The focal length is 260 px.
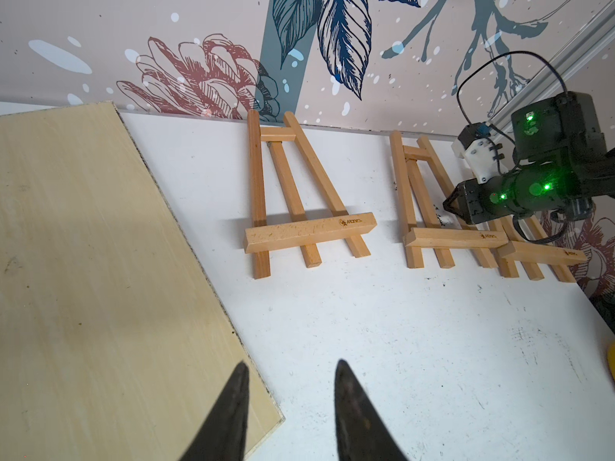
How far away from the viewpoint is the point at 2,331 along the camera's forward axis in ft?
0.673

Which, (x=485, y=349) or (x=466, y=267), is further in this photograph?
(x=466, y=267)

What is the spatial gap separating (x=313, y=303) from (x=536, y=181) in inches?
12.50

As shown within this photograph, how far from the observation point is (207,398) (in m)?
0.237

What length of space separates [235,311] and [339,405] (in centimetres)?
24.0

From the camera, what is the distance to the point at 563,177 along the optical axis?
33.0 cm

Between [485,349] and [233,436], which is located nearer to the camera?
[233,436]

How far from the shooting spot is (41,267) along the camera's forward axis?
0.773ft

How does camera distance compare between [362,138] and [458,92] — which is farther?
[458,92]

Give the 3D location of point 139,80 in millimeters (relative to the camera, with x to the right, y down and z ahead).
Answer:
(-266, -222, 387)

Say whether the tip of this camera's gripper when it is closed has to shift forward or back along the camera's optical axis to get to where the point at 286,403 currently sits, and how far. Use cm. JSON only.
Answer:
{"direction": "forward", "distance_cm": 18.1}

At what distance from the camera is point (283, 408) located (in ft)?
0.899

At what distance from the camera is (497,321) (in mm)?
438

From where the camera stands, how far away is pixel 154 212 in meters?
0.301

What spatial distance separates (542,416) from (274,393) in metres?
0.377

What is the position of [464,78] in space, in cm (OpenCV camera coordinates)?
(34.5, -31.4, 59.2)

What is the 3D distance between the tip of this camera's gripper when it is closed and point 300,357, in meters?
0.226

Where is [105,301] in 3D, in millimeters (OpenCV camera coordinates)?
(-199, 65, 242)

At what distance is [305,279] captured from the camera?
0.353m

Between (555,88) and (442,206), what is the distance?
0.403 m

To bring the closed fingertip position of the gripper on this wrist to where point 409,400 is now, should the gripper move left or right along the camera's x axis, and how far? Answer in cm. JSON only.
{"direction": "right", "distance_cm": 12.7}

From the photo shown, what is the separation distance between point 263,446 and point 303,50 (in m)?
0.518

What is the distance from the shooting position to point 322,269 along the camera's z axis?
37.1cm

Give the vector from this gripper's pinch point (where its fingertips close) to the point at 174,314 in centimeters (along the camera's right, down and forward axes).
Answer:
(-13.0, 3.2, 16.3)

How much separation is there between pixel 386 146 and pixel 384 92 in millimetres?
104

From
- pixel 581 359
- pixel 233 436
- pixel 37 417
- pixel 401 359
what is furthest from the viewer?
pixel 581 359

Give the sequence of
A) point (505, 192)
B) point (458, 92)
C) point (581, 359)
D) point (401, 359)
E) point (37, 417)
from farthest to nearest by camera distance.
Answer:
point (458, 92), point (581, 359), point (505, 192), point (401, 359), point (37, 417)
